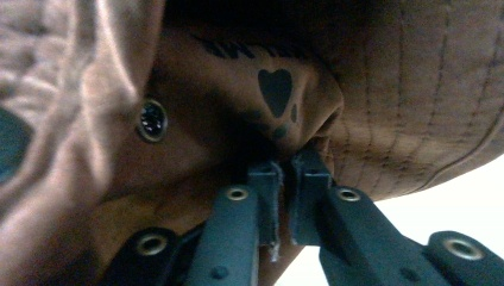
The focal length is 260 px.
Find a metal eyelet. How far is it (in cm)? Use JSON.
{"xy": [153, 120], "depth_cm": 6.9}
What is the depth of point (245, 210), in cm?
6.8
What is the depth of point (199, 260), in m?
0.052
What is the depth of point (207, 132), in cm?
8.0
